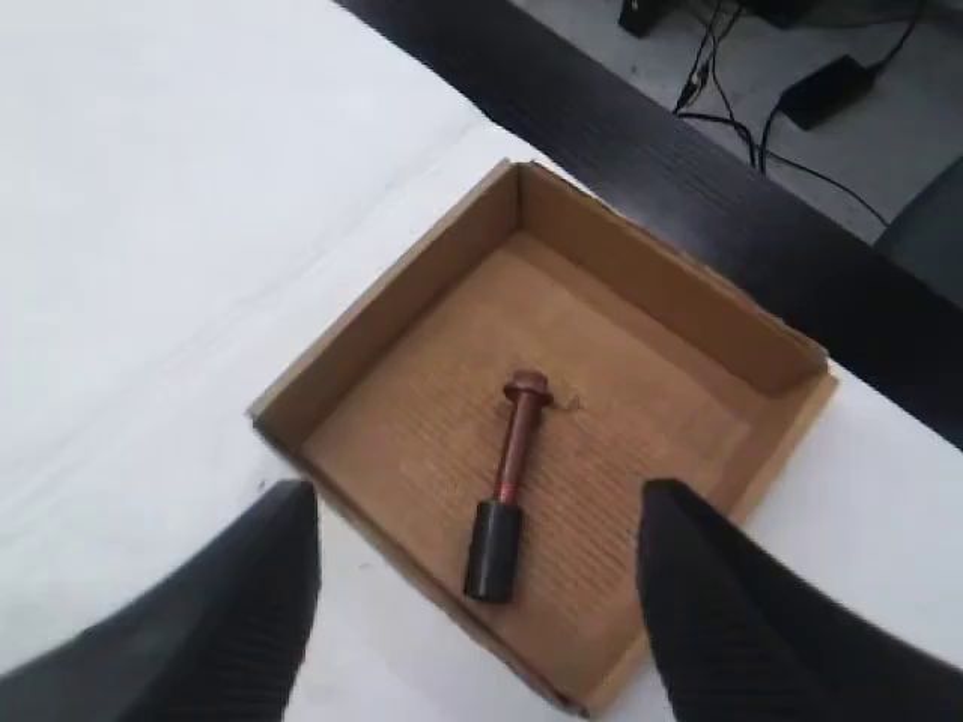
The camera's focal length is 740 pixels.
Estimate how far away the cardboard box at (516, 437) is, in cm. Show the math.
Physical span ≈ 15.9 cm
Edges: (413, 580), (658, 242)
Span in the image = sqrt((658 - 413)^2 + (580 - 242)^2) = 417 px
Depth = focal length * physical span / span in the image = 740 * 15.9 / 417 = 28.2 cm
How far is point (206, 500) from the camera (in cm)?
28.9
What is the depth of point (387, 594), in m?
0.276
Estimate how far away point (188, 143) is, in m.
0.357
